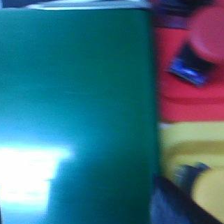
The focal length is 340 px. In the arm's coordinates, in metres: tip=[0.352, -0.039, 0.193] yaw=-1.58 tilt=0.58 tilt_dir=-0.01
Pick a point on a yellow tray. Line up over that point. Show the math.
Yellow tray: pixel (186, 143)
Going straight down, the gripper lands at: (81, 200)
Gap right in the picture ≈ 0.083 m
Gap up in the picture ≈ 0.041 m
Picture right, in the arm's axes = (cos(yaw), sin(yaw)) = (cos(-1.58), sin(-1.58)) = (-0.009, -1.000)
Picture up, in the arm's axes = (-sin(yaw), cos(yaw)) = (1.000, -0.009)
Move = gap right * picture right + gap up * picture up = 0.083 * (-0.009, -1.000) + 0.041 * (1.000, -0.009) = (0.040, -0.083) m
Goal = tip + move = (0.352, -0.039) + (0.040, -0.083) = (0.392, -0.122) m
Length of the move = sqrt(0.040^2 + (-0.083)^2) = 0.092 m
Lined up before moving (within 0.02 m)? 0.092 >= 0.02, so no
